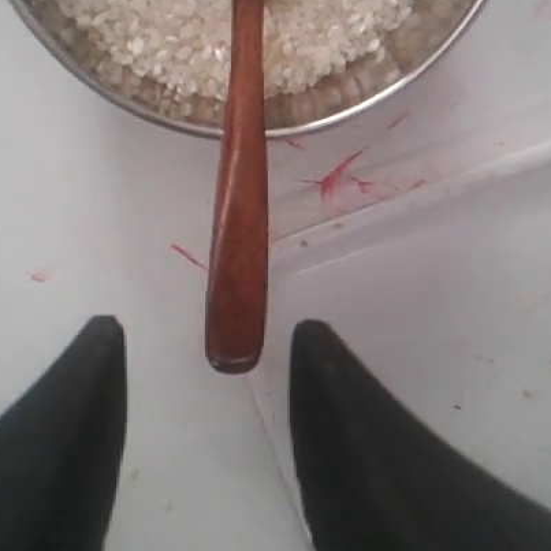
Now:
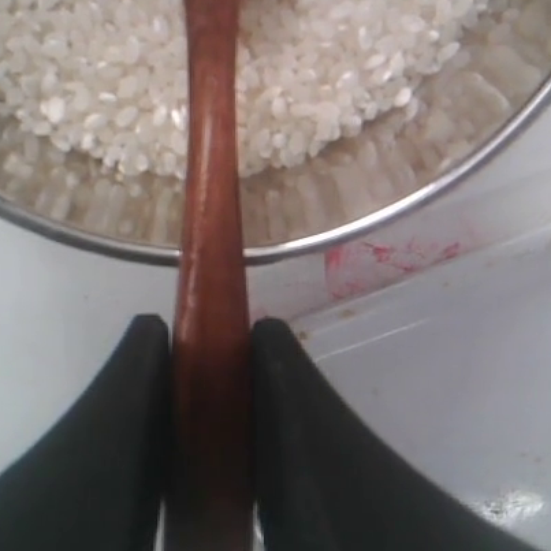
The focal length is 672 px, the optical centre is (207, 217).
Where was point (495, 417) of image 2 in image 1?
[455, 322]
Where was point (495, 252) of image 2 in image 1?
[451, 186]
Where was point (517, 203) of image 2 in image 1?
[467, 148]
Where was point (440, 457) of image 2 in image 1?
[412, 354]
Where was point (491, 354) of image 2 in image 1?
[450, 270]
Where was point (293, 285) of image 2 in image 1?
[296, 208]
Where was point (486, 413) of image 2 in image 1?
[447, 318]
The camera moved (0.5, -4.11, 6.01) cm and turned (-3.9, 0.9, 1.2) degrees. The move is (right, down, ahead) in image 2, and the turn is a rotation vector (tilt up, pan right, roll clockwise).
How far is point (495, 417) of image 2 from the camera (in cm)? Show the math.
In image 1: (455, 322)
Lens distortion: small
Without the rotation = (455, 322) rotated by (3.9, -0.9, -1.2) degrees = (443, 270)
Parallax in y = 270 − 417 = -147 px
Pixels from centre = 270 − 217 = 53 px
Depth = (focal length × move down − pixels from centre × move ahead) ÷ parallax = (672 × (-4.11) − 53 × 6.01) ÷ (-147) = (-2761.92 − 318.53) ÷ (-147) = -3080.45 ÷ (-147) = 21.0 cm
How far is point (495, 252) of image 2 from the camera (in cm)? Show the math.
In image 1: (451, 186)
Lens distortion: small
Without the rotation = (451, 186) rotated by (3.9, -0.9, -1.2) degrees = (439, 135)
Parallax in y = 135 − 252 = -117 px
Pixels from centre = 135 − 217 = -82 px
Depth = (focal length × move down − pixels from centre × move ahead) ÷ parallax = (672 × (-4.11) − (-82) × 6.01) ÷ (-117) = (-2761.92 − (-492.82)) ÷ (-117) = -2269.1 ÷ (-117) = 19.4 cm
